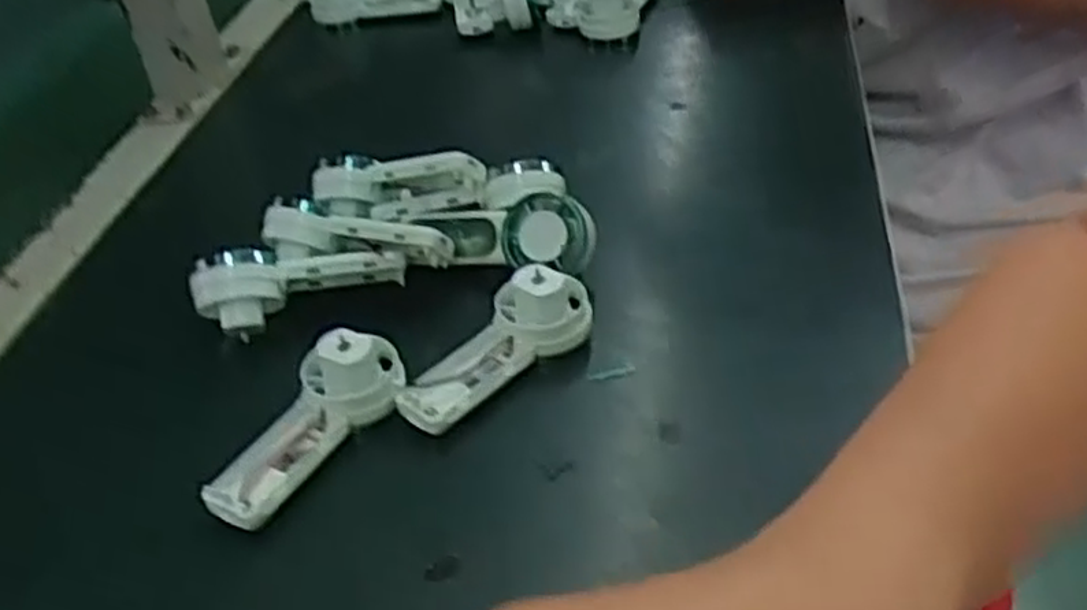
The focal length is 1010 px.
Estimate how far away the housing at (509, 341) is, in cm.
40.9
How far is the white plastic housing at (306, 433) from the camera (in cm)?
38.2
